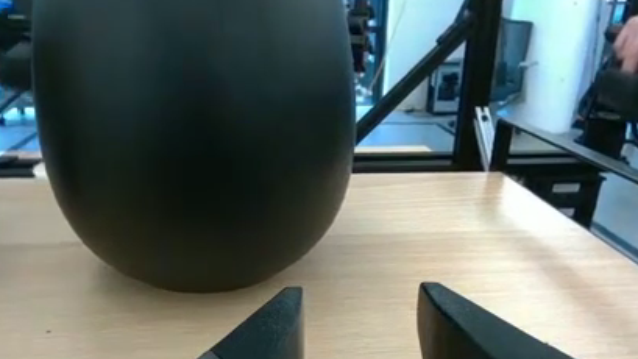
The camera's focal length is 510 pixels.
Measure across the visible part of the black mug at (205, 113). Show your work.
Real size ≈ 9.8 cm
Endpoints: (36, 113), (354, 113)
Apparent size = 354 - 36 = 318 px
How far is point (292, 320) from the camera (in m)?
0.086
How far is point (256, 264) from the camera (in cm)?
16.7
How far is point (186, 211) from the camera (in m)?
0.148
